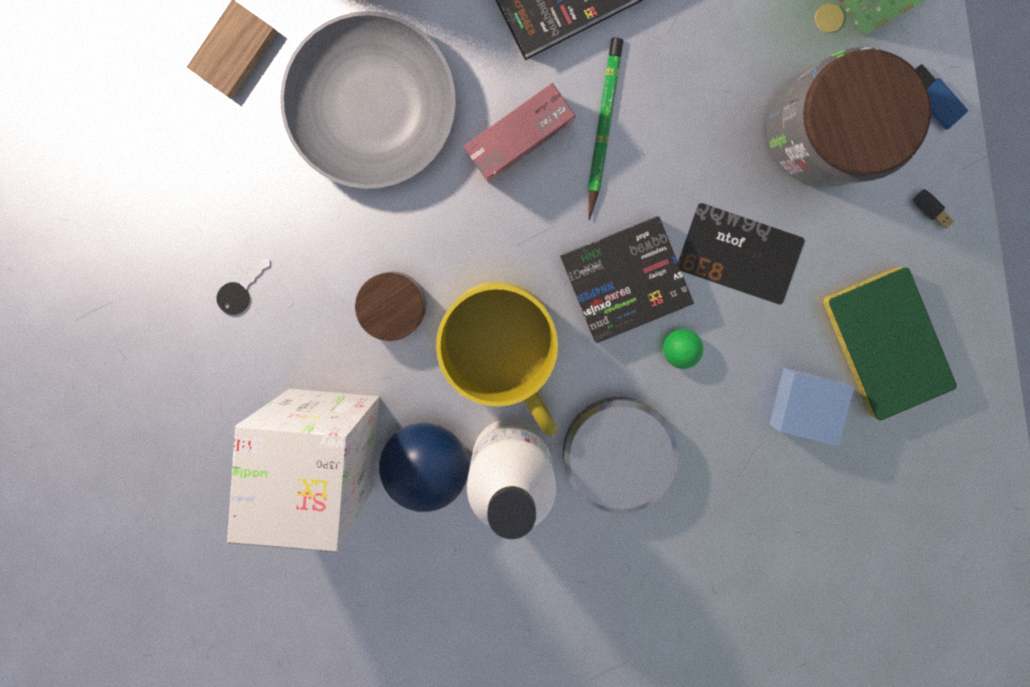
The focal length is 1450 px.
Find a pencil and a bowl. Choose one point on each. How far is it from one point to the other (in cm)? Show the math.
Pencil: pixel (604, 121), depth ≈ 108.4 cm
Bowl: pixel (367, 100), depth ≈ 108.7 cm
Gap across the image ≈ 17.9 cm
Depth gap = 108.7 − 108.4 = 0.3 cm
Distance = √(gap across the image² + depth gap²) = √(17.9² + 0.3²) = 17.9 cm
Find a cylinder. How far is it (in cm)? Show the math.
Location: (390, 306)
Edges: (355, 306), (426, 306)
Size in pixels = 426 − 355 = 71 px
Real size ≈ 5.2 cm
Depth = focal length × real size / size in pixels = 1450 × 5.2 / 71 = 106.2 cm
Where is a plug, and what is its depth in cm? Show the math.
Location: (933, 207)
Edges: (918, 193), (950, 225)
Size in pixels = √((950 − 918)² + (225 − 193)²) = 45 px
Real size ≈ 3.4 cm
Depth = focal length × real size / size in pixels = 1450 × 3.4 / 45 = 109.6 cm
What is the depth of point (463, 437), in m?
1.11
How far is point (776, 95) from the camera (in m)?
1.08
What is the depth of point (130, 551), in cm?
111.6
